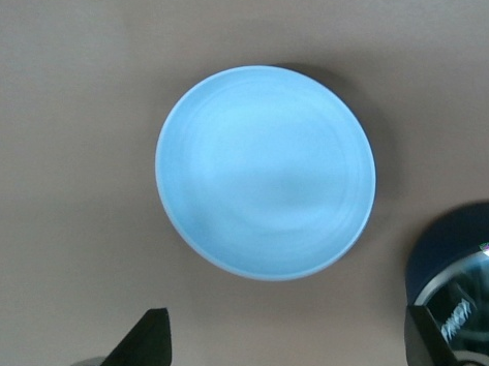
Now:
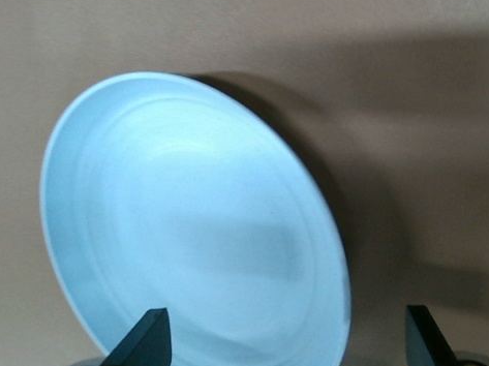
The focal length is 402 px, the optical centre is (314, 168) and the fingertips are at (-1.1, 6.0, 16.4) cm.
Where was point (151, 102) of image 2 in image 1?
[234, 88]
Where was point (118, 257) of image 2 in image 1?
[212, 200]
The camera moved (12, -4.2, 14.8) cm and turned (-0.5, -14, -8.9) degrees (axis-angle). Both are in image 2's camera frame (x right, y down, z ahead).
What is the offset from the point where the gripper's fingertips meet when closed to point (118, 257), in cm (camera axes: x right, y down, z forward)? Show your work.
Same point in image 1: (212, 200)
Lens distortion: small
Without the rotation = (212, 200) rotated by (0.5, 14, 8.9) degrees = (309, 187)
Disparity in x = 309 - 118 = 191 px
Pixels from centre = 309 - 314 = -5 px
Depth = (focal length * move right - pixels from centre * move ahead) / disparity = (402 * 12 - (-5) * 14.8) / 191 = (4824 - (-74)) / 191 = 4898 / 191 = 25.6 cm
Right of the camera ≈ -12.6 cm
Down from the camera ≈ 5.8 cm
Offset = (right, down, depth) - fingertips = (-12.6, 5.8, 25.6) - (-1.1, 6.0, 16.4) = (-11.5, -0.2, 9.2) cm
Between the fingers? no
